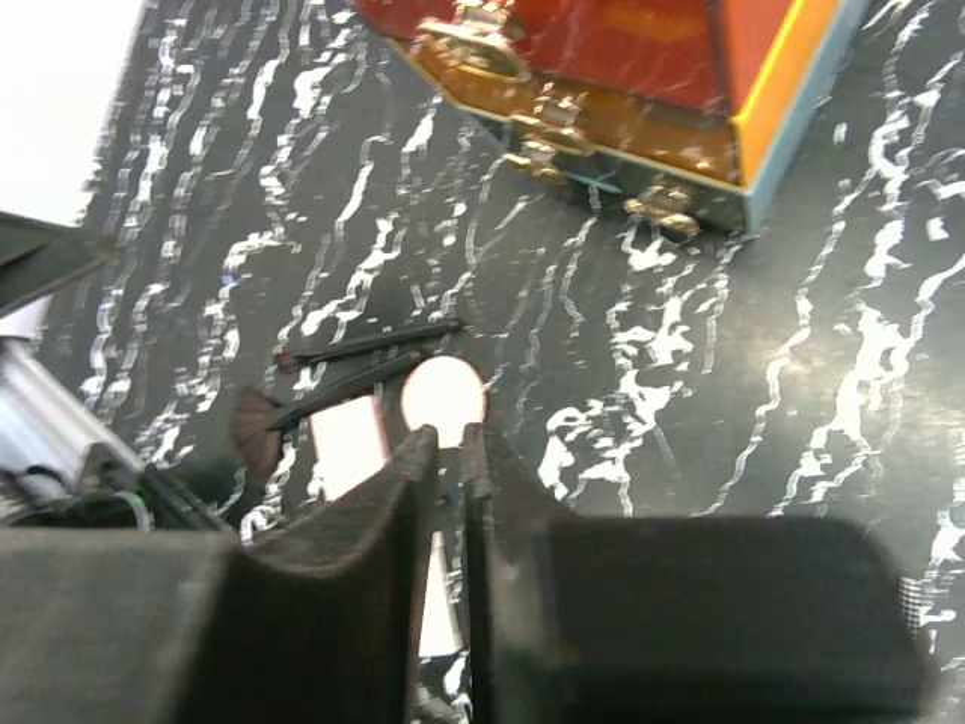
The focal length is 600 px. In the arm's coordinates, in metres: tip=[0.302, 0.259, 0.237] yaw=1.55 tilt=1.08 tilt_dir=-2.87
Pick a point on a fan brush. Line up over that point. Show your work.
Fan brush: pixel (263, 421)
Where the gripper would land: (639, 439)
Gap right in the image: about -0.285 m
Gap up in the image: about 0.014 m
Image right, in the arm's axes = (cos(yaw), sin(yaw)) = (cos(1.55), sin(1.55)) = (0.021, 1.000)
Image up, in the arm's axes = (-sin(yaw), cos(yaw)) = (-1.000, 0.021)
Move = gap right * image right + gap up * image up = -0.285 * (0.021, 1.000) + 0.014 * (-1.000, 0.021) = (-0.020, -0.285) m
Goal = tip + move = (0.302, 0.259) + (-0.020, -0.285) = (0.282, -0.026) m
Length of the move = sqrt((-0.020)^2 + (-0.285)^2) = 0.286 m
Lined up before the move (within 0.02 m)? 0.286 >= 0.02, so no
